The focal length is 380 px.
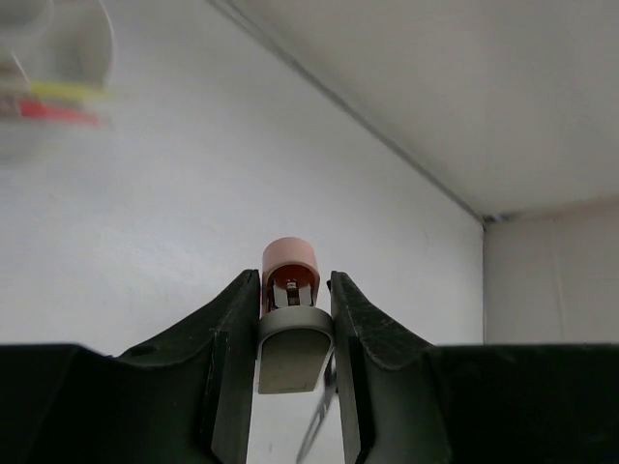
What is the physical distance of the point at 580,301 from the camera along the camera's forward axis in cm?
81.9

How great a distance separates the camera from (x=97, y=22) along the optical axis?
272mm

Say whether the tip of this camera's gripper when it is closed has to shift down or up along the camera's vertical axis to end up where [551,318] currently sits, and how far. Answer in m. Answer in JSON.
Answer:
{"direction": "down", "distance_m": 0.167}

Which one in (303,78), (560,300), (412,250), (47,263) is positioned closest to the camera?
(47,263)

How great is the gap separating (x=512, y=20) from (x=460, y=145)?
263mm

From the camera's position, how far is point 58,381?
3.2 cm

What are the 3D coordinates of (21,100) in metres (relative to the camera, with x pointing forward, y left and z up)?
(0.233, 0.181, 0.086)

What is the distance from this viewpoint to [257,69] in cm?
49.6

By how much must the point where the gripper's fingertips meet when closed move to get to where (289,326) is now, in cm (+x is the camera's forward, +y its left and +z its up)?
(-5.2, 0.0, -0.7)

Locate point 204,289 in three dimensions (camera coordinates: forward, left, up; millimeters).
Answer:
(400, 114, -55)

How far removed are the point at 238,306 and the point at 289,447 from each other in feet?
1.337

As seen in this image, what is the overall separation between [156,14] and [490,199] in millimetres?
763

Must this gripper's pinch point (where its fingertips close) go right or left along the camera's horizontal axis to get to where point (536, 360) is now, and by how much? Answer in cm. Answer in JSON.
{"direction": "right", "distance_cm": 2.6}

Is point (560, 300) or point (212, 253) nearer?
point (212, 253)

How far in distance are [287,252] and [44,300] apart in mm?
261

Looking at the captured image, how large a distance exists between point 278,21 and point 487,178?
52.8 cm

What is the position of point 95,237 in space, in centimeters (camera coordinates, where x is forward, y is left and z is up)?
(33.4, 19.3, 0.0)

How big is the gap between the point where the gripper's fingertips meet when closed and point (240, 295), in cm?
3.8

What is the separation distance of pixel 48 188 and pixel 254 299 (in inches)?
11.32

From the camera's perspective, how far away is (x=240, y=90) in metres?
0.470

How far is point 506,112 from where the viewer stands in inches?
23.58

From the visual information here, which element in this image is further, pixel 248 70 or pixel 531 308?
pixel 531 308

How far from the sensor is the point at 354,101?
0.627 metres

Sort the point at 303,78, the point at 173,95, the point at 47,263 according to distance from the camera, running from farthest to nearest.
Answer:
the point at 303,78, the point at 173,95, the point at 47,263

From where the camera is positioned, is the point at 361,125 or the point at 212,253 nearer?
the point at 212,253

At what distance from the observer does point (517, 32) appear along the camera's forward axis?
1.523 feet

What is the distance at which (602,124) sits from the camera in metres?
0.589
